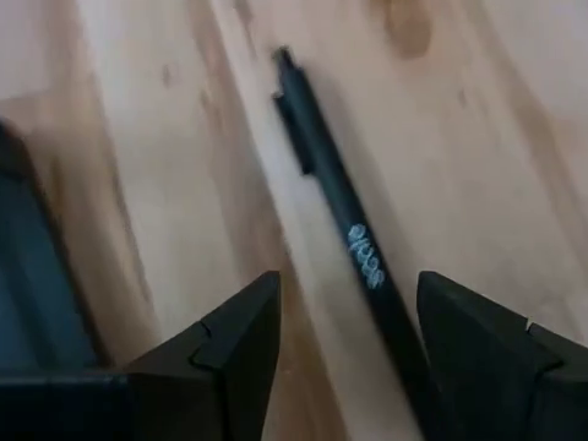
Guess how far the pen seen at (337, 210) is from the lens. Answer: 4.9 inches
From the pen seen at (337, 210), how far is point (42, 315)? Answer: 3.7 inches
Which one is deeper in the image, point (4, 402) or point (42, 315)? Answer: point (42, 315)
